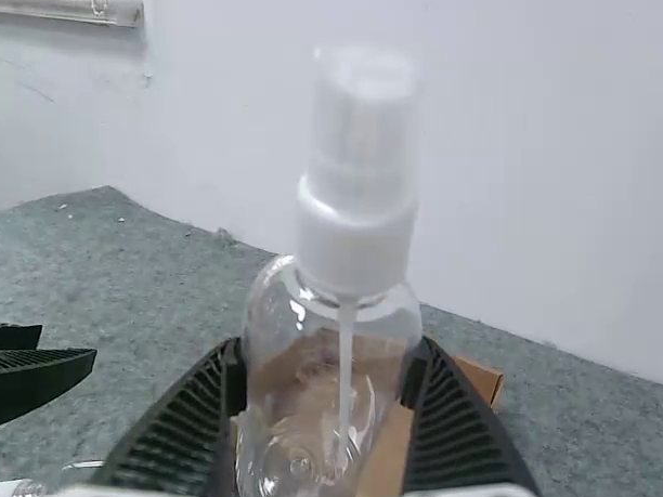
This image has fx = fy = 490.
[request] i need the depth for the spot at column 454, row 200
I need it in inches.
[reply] 19.6 inches
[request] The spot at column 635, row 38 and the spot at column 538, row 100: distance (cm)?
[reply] 8.4 centimetres
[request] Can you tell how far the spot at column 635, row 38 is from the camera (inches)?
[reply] 15.3 inches
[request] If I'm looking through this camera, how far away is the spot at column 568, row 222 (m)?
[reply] 0.451 metres
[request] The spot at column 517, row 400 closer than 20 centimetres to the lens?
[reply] No
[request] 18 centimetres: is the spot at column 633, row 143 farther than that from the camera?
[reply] Yes
